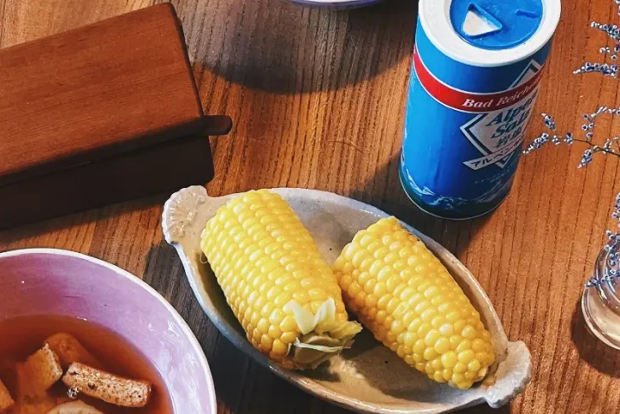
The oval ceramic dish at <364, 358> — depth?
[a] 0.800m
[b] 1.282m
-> a
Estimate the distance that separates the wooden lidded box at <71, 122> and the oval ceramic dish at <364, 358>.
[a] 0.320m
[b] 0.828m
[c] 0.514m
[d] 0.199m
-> d
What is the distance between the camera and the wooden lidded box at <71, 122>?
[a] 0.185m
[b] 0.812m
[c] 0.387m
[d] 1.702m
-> b
